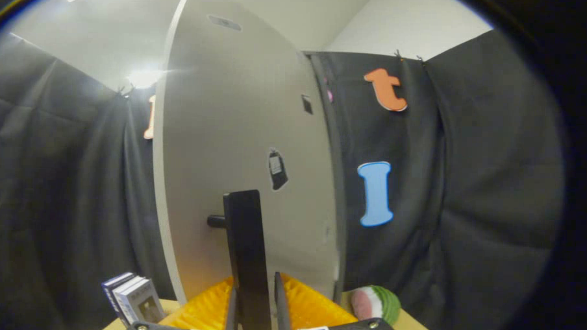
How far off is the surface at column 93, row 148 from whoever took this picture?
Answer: 663 millimeters
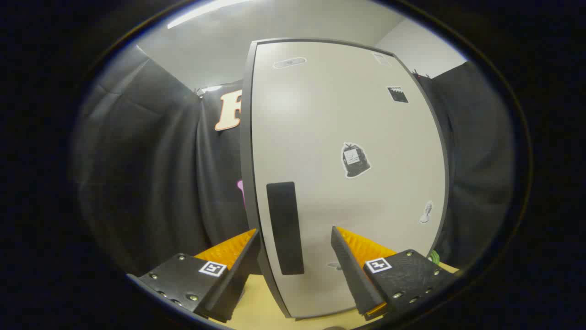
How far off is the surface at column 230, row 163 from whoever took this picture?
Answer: 788 millimeters
